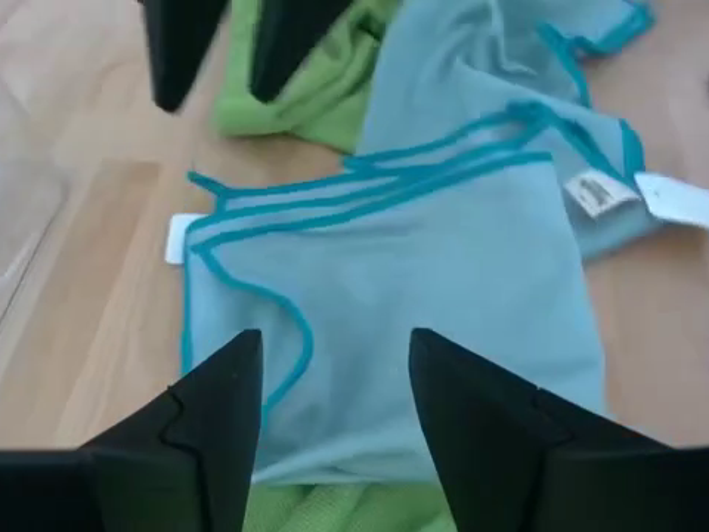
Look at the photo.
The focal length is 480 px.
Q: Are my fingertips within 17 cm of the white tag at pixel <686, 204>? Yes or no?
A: No
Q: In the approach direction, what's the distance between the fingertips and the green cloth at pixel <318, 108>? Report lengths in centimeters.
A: Looking down the gripper's axis, the fingertips are behind the green cloth at pixel <318, 108> by 24.0 cm.
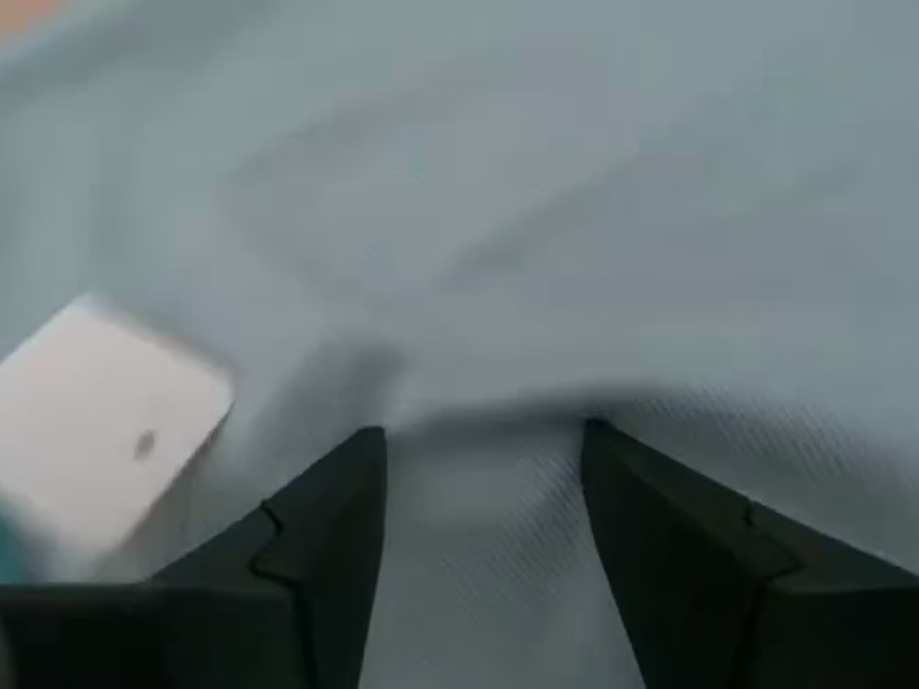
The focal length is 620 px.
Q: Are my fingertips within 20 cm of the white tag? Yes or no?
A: Yes
